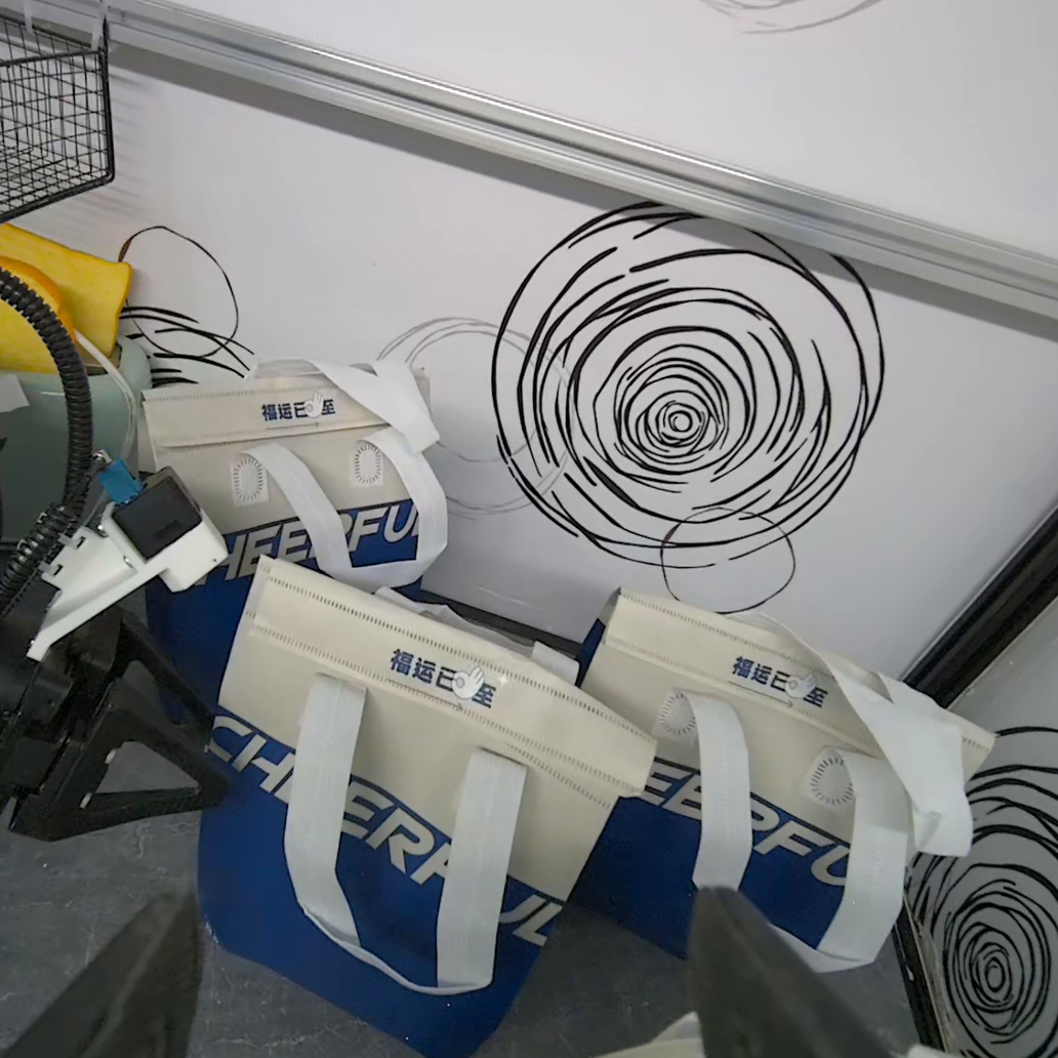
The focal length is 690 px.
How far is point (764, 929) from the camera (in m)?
0.08
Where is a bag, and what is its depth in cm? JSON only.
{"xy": [429, 769], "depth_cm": 30.2}
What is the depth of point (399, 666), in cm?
29.7
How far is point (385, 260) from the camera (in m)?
0.59
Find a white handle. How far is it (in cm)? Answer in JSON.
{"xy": [333, 714], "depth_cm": 29.8}
